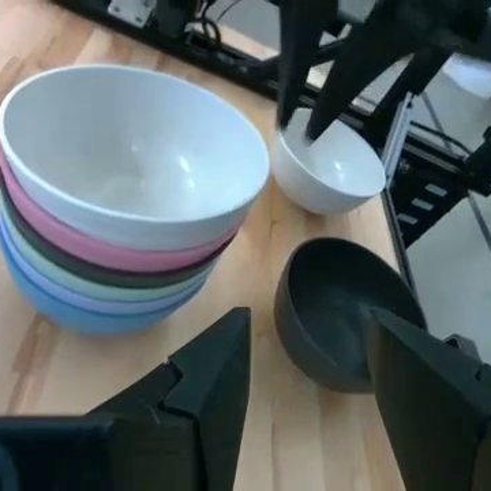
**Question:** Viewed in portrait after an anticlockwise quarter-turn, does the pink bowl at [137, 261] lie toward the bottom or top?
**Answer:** Bottom

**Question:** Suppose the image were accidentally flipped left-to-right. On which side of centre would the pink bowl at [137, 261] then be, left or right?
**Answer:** Right

